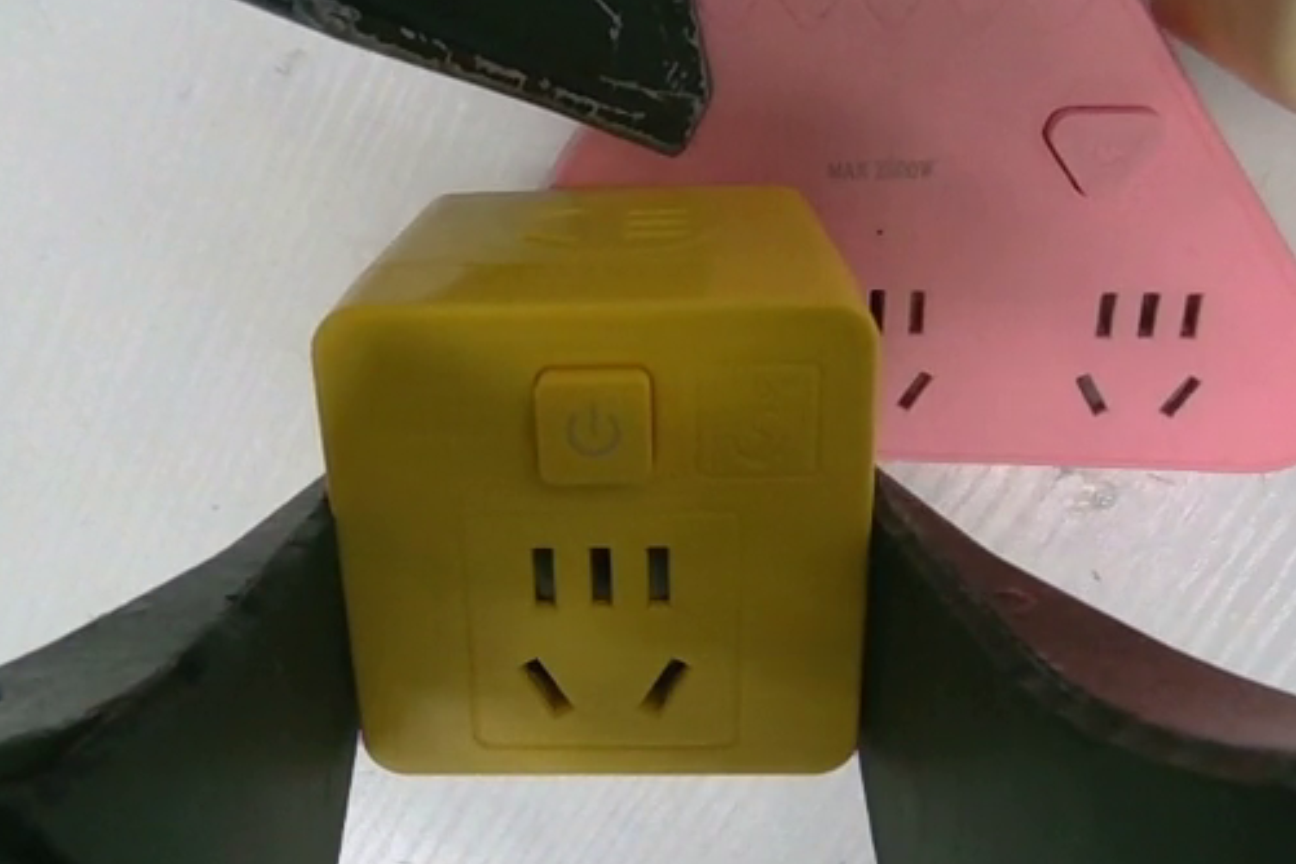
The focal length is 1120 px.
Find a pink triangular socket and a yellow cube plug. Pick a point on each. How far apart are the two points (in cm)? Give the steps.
Pink triangular socket: at (958, 94), depth ~ 17.7 cm
Yellow cube plug: at (598, 347), depth ~ 11.0 cm
Difference across the image ~ 6.9 cm
Depth difference = 17.7 - 11.0 = 6.7 cm
Straight-line distance = sqrt(difference across the image**2 + depth difference**2) = sqrt(6.9**2 + 6.7**2) = 9.6 cm
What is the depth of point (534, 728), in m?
0.13
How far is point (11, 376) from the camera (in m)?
0.25
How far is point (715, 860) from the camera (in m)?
0.24
